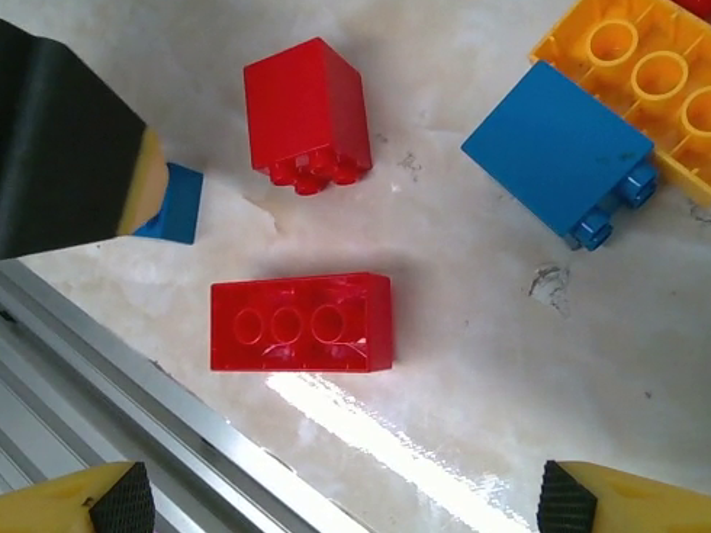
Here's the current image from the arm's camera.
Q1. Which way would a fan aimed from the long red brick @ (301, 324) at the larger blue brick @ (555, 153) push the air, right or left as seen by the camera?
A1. right

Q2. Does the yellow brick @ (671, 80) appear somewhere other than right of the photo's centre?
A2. no

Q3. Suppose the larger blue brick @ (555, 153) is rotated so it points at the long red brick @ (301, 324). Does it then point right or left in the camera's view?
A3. left

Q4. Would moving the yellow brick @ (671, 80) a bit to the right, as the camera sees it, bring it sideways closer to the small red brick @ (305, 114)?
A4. no

